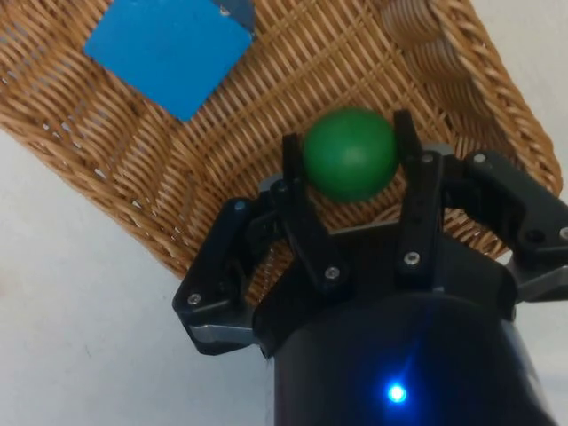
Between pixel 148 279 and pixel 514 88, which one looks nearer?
pixel 514 88

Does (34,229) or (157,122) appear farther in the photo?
(34,229)

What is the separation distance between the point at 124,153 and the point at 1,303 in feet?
0.598

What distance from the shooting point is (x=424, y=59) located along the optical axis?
26.3cm

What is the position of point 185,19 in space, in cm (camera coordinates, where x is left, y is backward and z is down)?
(3.8, -20.8, -7.7)

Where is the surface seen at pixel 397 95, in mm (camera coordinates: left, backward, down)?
(-59, -289, -68)

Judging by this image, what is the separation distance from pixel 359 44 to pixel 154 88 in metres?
0.110

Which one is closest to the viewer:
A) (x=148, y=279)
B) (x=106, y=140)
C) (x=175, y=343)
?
(x=106, y=140)

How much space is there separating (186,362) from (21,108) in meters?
0.246

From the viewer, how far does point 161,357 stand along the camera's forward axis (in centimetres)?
41.8

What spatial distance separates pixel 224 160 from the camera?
0.308 metres

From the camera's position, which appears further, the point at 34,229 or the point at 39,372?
the point at 39,372

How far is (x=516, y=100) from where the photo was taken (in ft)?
0.790

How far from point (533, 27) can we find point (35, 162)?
0.937 ft

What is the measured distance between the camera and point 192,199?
30.2 centimetres

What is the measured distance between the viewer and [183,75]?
0.221 meters

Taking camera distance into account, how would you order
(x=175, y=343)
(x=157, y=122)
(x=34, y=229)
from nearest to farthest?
(x=157, y=122) < (x=34, y=229) < (x=175, y=343)

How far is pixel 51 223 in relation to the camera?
0.343 metres

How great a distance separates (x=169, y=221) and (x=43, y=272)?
0.437ft

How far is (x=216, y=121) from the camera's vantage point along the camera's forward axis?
291 mm

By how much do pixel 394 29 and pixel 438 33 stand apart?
3.6 cm

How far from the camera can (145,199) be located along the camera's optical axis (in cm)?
27.6

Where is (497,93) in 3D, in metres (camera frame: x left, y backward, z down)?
(-0.094, -0.243, -0.058)
